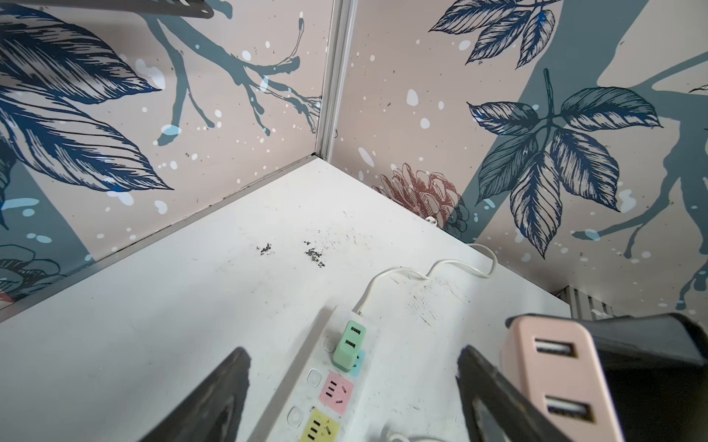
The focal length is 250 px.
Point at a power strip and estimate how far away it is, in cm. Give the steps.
Location: (318, 410)
Opposite edges: (301, 372), (358, 401)
Size in pixels = √((358 − 301)² + (401 − 372)²) = 64 px
Actual size ≈ 7.6 cm
Distance = focal length × actual size / size in pixels = 250 × 7.6 / 64 = 29.7 cm
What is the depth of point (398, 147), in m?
0.65
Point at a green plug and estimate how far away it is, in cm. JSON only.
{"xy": [355, 332], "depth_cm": 31.4}
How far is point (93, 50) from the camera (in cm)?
30.3
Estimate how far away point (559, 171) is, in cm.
48.6
